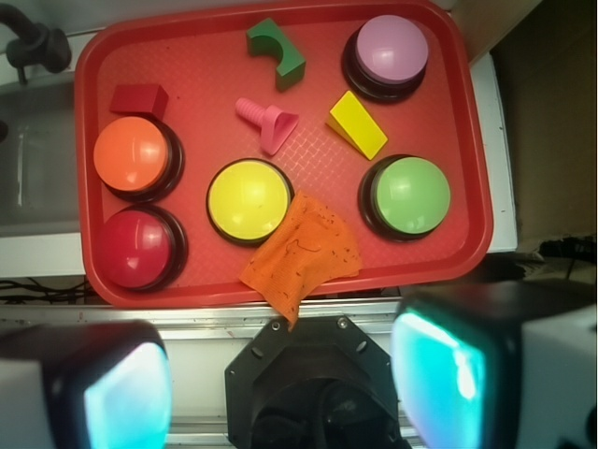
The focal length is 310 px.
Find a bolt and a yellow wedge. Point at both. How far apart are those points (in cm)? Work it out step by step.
Bolt: at (268, 123), depth: about 27.2 cm
Yellow wedge: at (357, 125), depth: about 29.9 cm
Gap in the image plane: about 8.6 cm
Depth gap = 29.9 - 27.2 = 2.7 cm
Total distance = sqrt(gap in the image plane^2 + depth gap^2) = sqrt(8.6^2 + 2.7^2) = 9.0 cm
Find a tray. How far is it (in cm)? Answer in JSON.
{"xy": [90, 167], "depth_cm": 30.1}
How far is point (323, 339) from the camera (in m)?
0.273
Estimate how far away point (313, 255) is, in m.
0.271
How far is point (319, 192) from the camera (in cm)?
30.7
